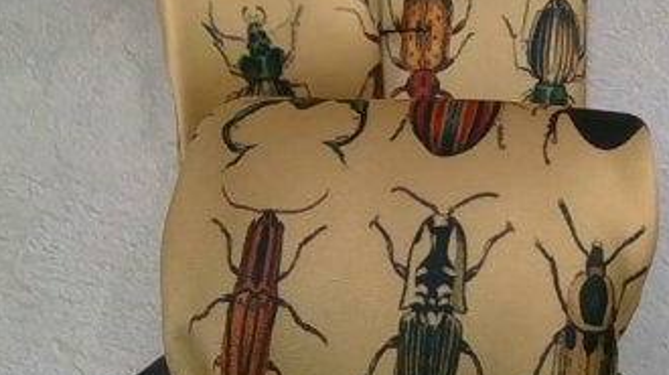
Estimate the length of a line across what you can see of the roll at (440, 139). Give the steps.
True size ≈ 5.7 cm
Opposite edges: (181, 159), (642, 124)
Apparent size = sqrt((642 - 181)^2 + (159 - 124)^2) = 462 px
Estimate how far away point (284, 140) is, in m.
0.11
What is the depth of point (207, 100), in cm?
15.1
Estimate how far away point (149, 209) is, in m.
0.16
